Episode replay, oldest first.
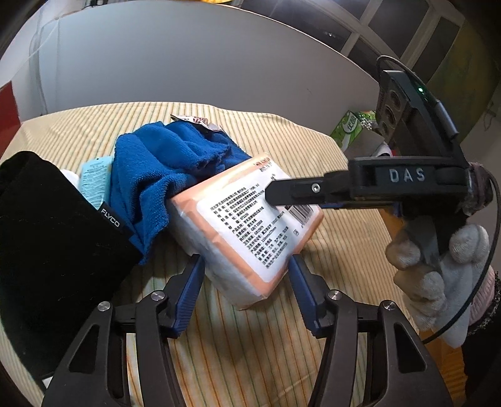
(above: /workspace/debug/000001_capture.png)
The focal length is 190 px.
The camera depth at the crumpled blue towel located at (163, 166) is 12.5 cm.
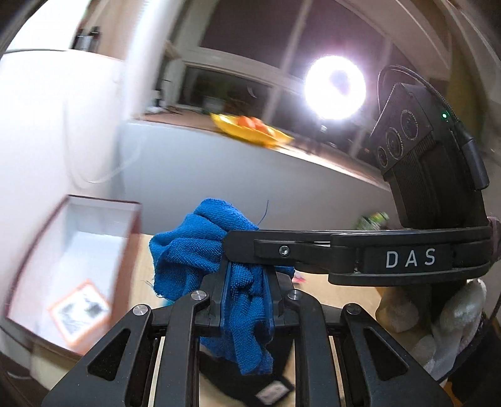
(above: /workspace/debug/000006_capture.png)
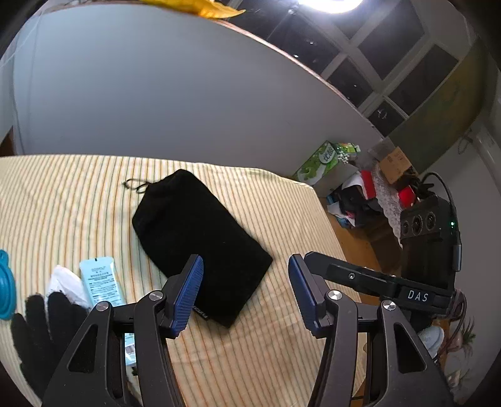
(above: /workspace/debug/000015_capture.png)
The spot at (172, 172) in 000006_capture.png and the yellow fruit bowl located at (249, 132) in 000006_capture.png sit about 28.3 cm from each other.
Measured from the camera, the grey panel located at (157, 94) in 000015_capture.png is 37.1 cm away.
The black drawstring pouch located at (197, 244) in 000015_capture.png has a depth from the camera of 17.7 cm.
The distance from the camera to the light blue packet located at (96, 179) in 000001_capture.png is 13.2 cm.
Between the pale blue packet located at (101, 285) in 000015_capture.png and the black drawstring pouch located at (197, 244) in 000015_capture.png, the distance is 10.1 cm.
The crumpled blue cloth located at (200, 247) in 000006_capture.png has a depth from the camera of 10.8 cm.
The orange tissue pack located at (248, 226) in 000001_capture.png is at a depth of 11.6 cm.
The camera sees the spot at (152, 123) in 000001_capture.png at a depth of 16.5 cm.
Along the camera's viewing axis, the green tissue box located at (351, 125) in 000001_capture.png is 63.3 cm out.
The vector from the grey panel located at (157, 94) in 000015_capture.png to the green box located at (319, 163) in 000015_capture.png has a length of 65.6 cm.
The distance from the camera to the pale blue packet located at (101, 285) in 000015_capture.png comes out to 12.3 cm.
